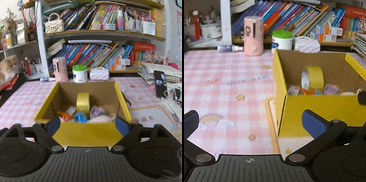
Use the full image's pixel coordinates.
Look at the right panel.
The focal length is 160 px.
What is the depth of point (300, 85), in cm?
48.8
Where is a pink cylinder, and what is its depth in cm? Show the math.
Pixel: (253, 39)
Edge pixels: (243, 35), (263, 35)
Size in the image = 263 - 243 = 20 px
True size ≈ 8.4 cm
Depth = focal length * true size / size in the image = 160 * 8.4 / 20 = 67.2 cm
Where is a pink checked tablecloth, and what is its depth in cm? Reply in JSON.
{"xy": [216, 83], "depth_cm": 50.6}
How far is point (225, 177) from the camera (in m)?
0.05
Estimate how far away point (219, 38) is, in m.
0.91
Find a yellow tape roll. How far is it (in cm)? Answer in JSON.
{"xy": [312, 77], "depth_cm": 39.8}
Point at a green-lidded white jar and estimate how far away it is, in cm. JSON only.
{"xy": [282, 40], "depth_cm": 65.3}
